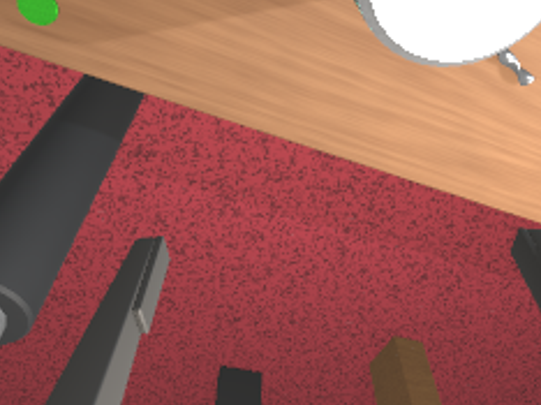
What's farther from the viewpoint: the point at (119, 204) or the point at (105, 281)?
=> point at (105, 281)
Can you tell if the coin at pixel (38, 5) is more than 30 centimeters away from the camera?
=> No.
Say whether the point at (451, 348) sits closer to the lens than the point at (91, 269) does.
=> No.
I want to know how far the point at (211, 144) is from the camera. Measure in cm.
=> 106.8
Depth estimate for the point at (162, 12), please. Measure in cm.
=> 24.3
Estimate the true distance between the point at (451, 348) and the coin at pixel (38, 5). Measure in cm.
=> 173.6
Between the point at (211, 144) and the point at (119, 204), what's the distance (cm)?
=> 31.0
